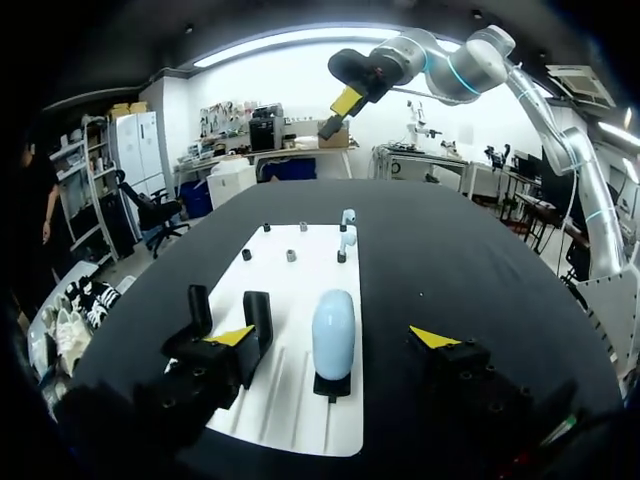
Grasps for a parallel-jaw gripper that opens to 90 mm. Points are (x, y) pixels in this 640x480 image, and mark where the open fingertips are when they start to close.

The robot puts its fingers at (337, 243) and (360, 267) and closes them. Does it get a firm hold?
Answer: Yes

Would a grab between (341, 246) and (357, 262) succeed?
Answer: Yes

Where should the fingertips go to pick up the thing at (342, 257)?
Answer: [[328, 258], [364, 251]]

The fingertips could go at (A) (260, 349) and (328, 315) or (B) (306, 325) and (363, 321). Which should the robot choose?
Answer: B

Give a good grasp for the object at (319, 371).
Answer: [[296, 348], [371, 349]]

